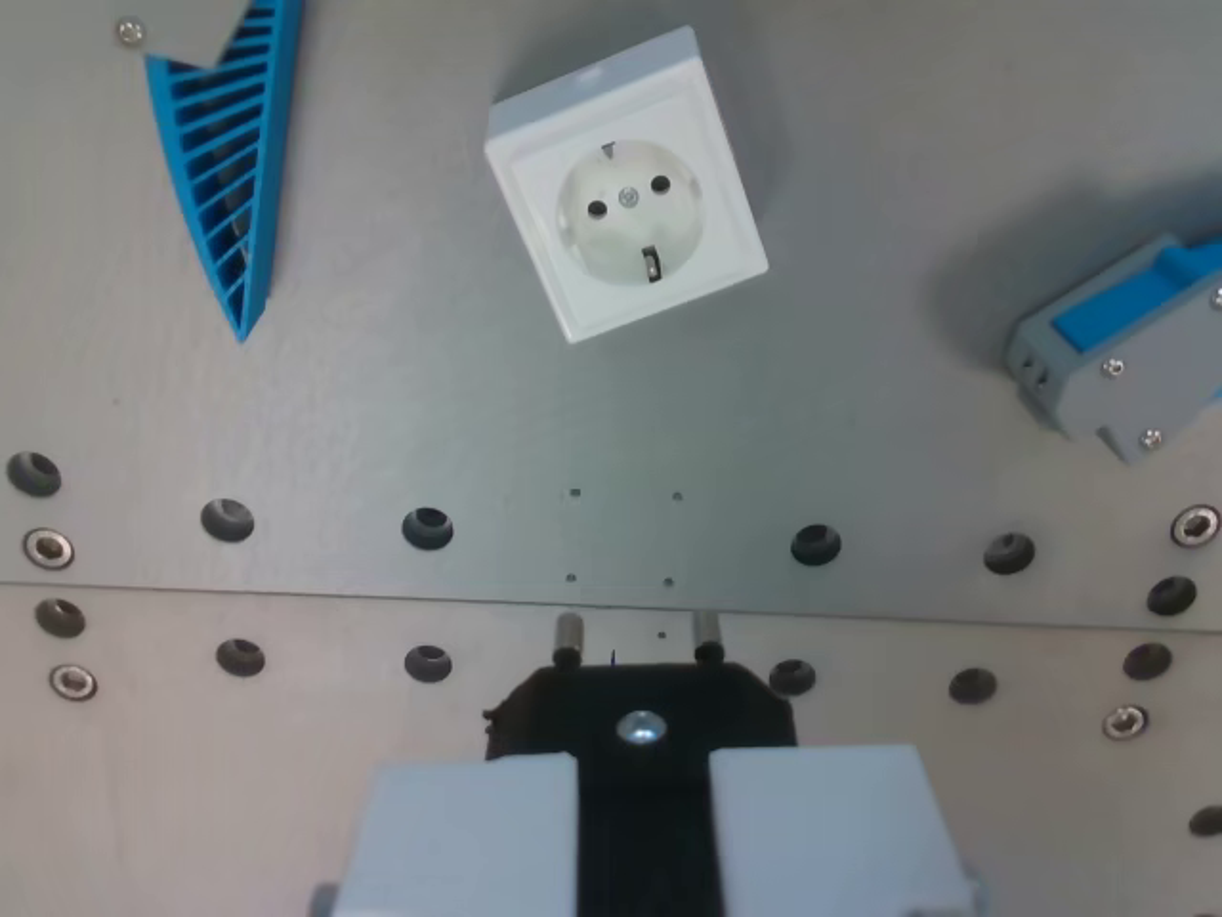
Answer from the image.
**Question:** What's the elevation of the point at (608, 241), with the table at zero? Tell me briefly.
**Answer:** It's 1.4 inches up.

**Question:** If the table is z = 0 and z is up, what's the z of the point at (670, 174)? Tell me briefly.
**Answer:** It's 1.4 inches up.

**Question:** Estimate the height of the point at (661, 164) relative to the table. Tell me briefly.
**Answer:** Its height is 1.5 inches.

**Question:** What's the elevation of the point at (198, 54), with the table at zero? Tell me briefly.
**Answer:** Its height is 1.7 inches.

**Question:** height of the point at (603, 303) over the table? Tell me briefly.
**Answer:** Its height is 2.0 inches.

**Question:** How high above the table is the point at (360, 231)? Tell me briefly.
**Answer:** Its height is 0.0 inches.

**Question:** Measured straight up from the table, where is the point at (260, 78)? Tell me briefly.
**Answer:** Its height is 1.3 inches.

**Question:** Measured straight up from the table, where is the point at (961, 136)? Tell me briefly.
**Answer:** Its height is 0.0 inches.

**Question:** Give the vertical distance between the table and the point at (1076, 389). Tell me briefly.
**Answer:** It's 1.7 inches up.

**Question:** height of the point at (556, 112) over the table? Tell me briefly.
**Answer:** Its height is 1.8 inches.

